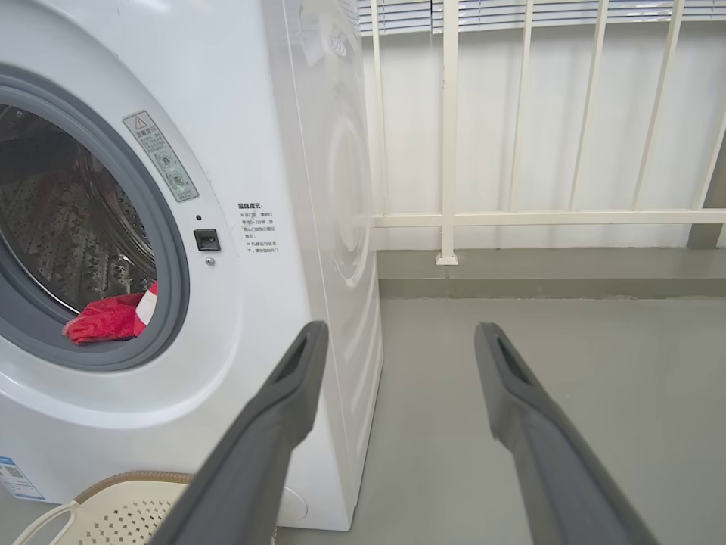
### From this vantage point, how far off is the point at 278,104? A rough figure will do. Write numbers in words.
Twelve inches.

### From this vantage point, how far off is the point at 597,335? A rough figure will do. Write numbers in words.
Thirty-eight inches.

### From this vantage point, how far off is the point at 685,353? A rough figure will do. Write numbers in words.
Thirty-four inches.

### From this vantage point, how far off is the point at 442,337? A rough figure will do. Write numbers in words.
Forty-one inches.

